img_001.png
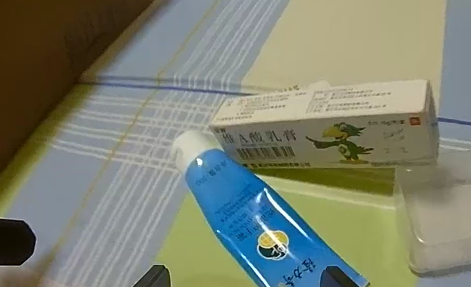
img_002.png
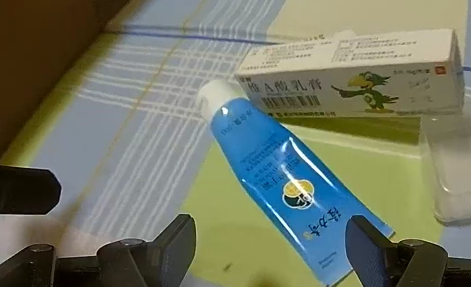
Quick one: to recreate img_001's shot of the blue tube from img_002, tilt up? yes
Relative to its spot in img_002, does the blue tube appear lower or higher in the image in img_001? lower
